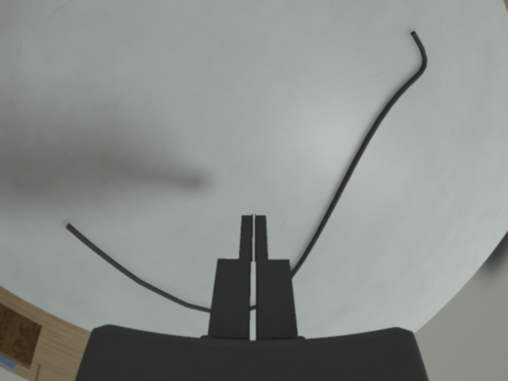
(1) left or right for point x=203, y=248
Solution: left
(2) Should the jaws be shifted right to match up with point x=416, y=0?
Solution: yes
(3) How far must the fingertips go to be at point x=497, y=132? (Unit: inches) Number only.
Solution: 16.1
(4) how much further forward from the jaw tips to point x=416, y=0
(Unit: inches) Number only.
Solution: 3.8
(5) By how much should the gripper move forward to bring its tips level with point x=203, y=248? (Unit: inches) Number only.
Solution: 1.1
